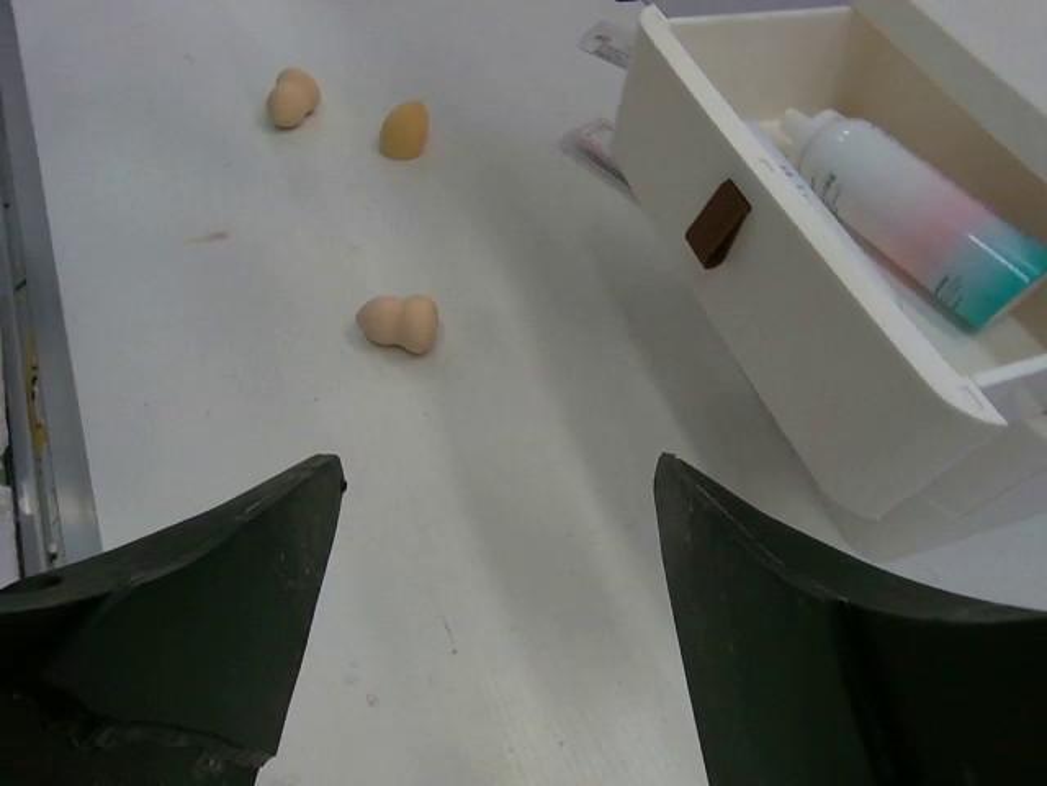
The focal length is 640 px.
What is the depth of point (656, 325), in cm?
51.0
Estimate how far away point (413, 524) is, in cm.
38.3
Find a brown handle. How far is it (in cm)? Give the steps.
Pixel: (710, 236)
Edge pixels: (697, 257), (741, 194)
Size in pixels = √((741 - 697)² + (257 - 194)²) = 77 px
Real size ≈ 3.3 cm
Distance from the camera = focal length × real size / size in pixels = 640 × 3.3 / 77 = 27.4 cm
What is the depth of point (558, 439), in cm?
43.5
